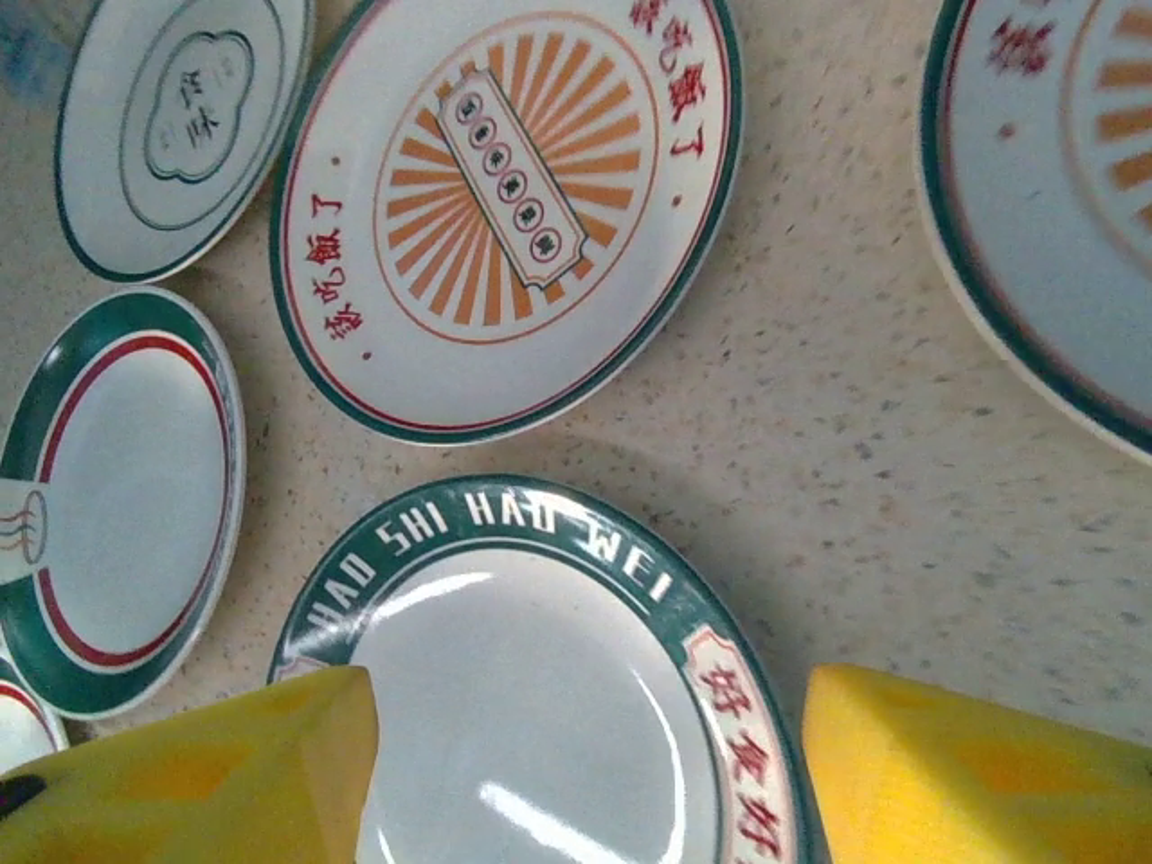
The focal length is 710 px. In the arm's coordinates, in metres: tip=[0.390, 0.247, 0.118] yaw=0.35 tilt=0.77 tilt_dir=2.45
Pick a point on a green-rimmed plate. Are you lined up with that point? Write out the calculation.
Green-rimmed plate: at (126, 436)
Going straight down, the gripper lands at: (744, 644)
Gap right in the image ≈ -0.284 m
Gap up in the image ≈ 0.080 m
Image right, in the arm's axes = (cos(yaw), sin(yaw)) = (cos(0.35), sin(0.35)) = (0.939, 0.343)
Image up, in the arm's axes = (-sin(yaw), cos(yaw)) = (-0.343, 0.939)
Move = gap right · image right + gap up · image up = -0.284 · (0.939, 0.343) + 0.080 · (-0.343, 0.939) = (-0.294, -0.022) m
Goal = tip + move = (0.390, 0.247) + (-0.294, -0.022) = (0.096, 0.225) m
Length of the move = √((-0.294)² + (-0.022)²) = 0.295 m
Lined up (within 0.02 m)? 0.295 ≥ 0.02, so no
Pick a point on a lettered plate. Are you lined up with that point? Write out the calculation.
Lettered plate: at (182, 90)
Going straight down, the gripper lands at: (744, 644)
Gap right in the image ≈ -0.258 m
Gap up in the image ≈ 0.244 m
Image right, in the arm's axes = (cos(yaw), sin(yaw)) = (cos(0.35), sin(0.35)) = (0.939, 0.343)
Image up, in the arm's axes = (-sin(yaw), cos(yaw)) = (-0.343, 0.939)
Move = gap right · image right + gap up · image up = -0.258 · (0.939, 0.343) + 0.244 · (-0.343, 0.939) = (-0.326, 0.141) m
Goal = tip + move = (0.390, 0.247) + (-0.326, 0.141) = (0.064, 0.388) m
Length of the move = √((-0.326)² + 0.141²) = 0.355 m
Lined up (within 0.02 m)? 0.355 ≥ 0.02, so no
